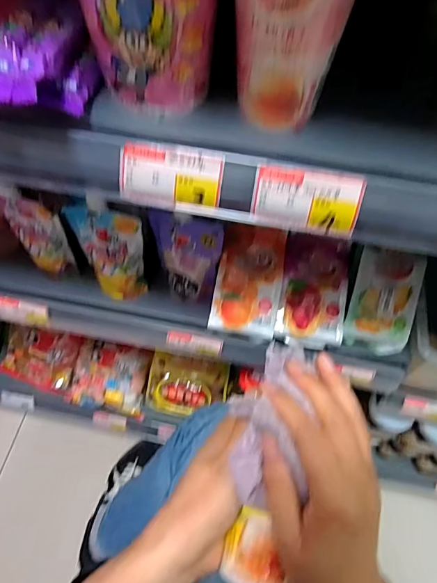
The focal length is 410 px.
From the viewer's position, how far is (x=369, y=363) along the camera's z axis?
1.691 feet

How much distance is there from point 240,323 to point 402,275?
198 millimetres

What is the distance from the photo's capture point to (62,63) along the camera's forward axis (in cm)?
26.1

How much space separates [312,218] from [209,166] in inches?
3.10

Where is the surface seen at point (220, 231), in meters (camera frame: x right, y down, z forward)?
(0.002, -0.062, 0.421)

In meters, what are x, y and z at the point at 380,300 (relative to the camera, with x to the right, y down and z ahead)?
(0.189, 0.011, 0.475)

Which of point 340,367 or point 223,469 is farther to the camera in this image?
point 340,367

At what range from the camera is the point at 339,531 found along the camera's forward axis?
25.1 centimetres

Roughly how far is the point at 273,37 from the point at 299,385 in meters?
0.220

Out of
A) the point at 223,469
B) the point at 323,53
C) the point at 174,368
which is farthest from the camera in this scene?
the point at 174,368

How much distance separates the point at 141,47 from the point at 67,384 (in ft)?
2.389

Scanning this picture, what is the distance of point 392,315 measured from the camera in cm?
47.1

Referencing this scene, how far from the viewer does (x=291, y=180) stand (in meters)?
0.271

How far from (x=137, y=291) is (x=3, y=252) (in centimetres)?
20.0

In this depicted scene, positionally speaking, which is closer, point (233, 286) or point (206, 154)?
point (206, 154)

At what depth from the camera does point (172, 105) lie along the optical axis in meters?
0.277

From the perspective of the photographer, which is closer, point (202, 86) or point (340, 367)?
point (202, 86)

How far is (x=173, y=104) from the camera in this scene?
0.276 metres

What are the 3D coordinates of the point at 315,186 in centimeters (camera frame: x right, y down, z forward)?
(6.4, -7.0, 27.0)

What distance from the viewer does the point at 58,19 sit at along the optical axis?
266mm

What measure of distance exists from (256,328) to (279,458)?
22.0 cm

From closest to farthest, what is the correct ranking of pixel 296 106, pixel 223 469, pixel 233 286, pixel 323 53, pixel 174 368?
pixel 323 53
pixel 296 106
pixel 223 469
pixel 233 286
pixel 174 368

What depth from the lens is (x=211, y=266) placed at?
1.541 feet
